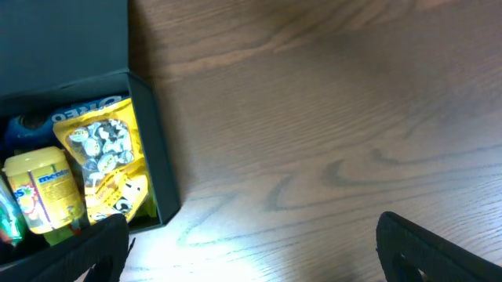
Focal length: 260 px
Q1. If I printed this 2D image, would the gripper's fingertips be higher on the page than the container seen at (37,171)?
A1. No

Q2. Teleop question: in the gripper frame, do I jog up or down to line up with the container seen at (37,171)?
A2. Down

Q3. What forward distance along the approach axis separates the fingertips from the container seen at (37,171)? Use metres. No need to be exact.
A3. Roughly 0.18 metres

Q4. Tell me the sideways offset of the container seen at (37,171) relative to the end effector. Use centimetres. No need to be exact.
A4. 25 centimetres left

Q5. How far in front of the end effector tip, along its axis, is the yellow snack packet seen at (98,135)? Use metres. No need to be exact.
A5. Roughly 0.20 metres

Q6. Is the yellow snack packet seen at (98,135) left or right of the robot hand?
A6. Left

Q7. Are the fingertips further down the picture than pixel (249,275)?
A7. No

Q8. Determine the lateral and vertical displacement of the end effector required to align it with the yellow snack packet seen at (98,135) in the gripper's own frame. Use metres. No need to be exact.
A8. 0.18 metres left, then 0.05 metres down

